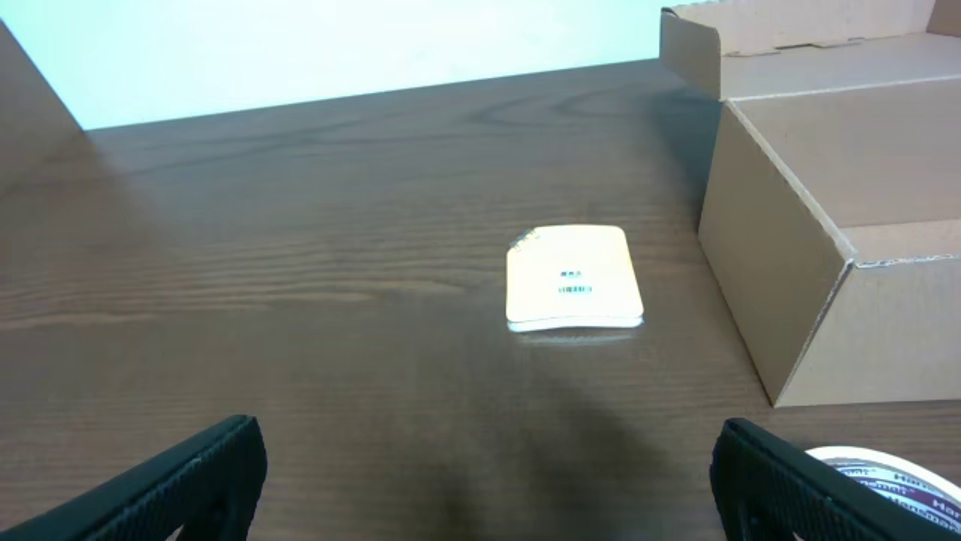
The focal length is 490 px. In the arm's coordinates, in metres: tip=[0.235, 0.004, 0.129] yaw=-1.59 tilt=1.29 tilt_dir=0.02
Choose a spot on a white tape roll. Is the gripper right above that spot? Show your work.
White tape roll: at (886, 474)
Spot straight below the gripper: below the image
Gap right in the image ≈ 0.147 m
Gap up in the image ≈ 0.040 m
Image right, in the arm's axes = (cos(yaw), sin(yaw)) = (cos(-1.59), sin(-1.59)) = (-0.019, -1.000)
Image up, in the arm's axes = (-sin(yaw), cos(yaw)) = (1.000, -0.019)
Move = gap right × image right + gap up × image up = 0.147 × (-0.019, -1.000) + 0.040 × (1.000, -0.019) = (0.037, -0.148) m
New position = tip + move = (0.235, 0.004) + (0.037, -0.148) = (0.272, -0.144) m
Length of the move = √(0.037² + (-0.148)²) = 0.153 m
Lined up (within 0.02 m)? 0.153 ≥ 0.02, so no
